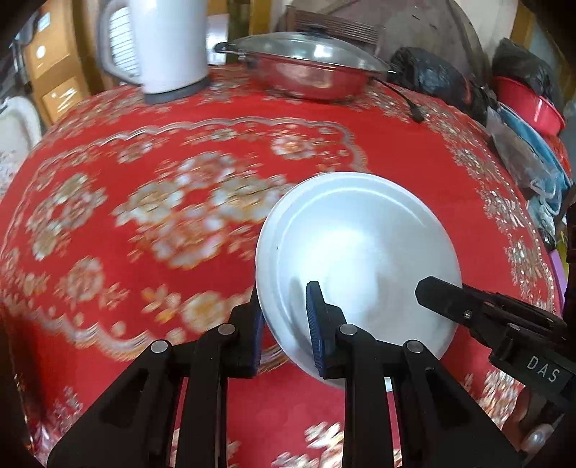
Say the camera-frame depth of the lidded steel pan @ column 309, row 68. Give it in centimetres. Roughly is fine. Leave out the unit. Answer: 23
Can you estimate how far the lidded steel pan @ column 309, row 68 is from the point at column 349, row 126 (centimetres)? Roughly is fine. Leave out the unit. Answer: 10
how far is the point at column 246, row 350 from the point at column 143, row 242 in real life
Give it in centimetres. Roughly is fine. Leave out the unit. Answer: 14
